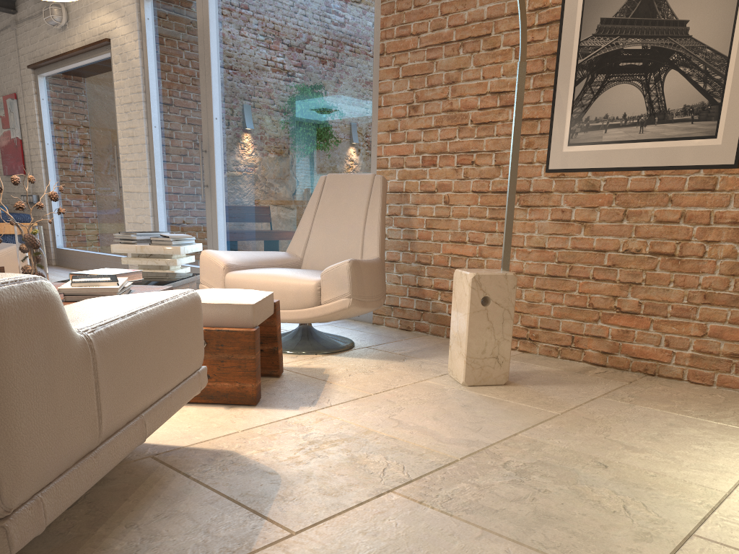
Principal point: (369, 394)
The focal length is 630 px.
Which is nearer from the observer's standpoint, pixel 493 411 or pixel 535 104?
pixel 493 411

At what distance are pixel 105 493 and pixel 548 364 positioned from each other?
2.40 meters

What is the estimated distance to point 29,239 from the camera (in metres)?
2.86

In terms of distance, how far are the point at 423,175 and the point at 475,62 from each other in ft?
2.24

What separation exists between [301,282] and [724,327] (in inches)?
80.2

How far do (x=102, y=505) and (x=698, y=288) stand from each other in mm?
2713

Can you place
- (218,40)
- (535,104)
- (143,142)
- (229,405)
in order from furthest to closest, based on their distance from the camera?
1. (143,142)
2. (218,40)
3. (535,104)
4. (229,405)

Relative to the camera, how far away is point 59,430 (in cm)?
116

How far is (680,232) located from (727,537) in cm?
187

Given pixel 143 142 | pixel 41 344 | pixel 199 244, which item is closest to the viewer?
pixel 41 344

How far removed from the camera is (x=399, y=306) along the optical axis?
423cm

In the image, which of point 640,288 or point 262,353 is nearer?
point 262,353

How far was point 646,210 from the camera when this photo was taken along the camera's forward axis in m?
3.05

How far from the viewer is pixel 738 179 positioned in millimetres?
2763

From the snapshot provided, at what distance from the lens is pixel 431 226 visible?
12.9 feet

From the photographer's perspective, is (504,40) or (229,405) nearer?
(229,405)

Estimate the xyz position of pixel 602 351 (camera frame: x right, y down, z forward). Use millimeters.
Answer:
(1232, -225, 3331)

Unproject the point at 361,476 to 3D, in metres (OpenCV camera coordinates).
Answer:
(-0.02, 0.25, 1.89)

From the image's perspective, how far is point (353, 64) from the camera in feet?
13.9

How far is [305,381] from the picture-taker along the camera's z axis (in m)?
2.92

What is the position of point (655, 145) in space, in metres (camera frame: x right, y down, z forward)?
(1.34, -1.17, 2.95)

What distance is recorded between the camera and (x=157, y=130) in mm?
5975

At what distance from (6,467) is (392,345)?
2.85 m
